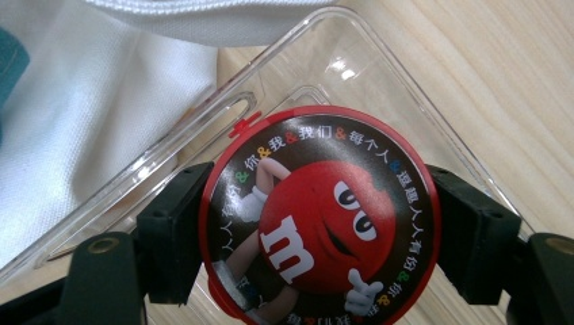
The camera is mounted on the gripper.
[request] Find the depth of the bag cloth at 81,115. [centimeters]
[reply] 9.5 cm
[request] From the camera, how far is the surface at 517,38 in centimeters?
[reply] 16.1 cm
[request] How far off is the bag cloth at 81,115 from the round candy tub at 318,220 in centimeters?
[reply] 8.3 cm
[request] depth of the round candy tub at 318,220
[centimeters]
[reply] 7.3 cm
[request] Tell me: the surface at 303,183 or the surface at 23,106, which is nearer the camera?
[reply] the surface at 303,183
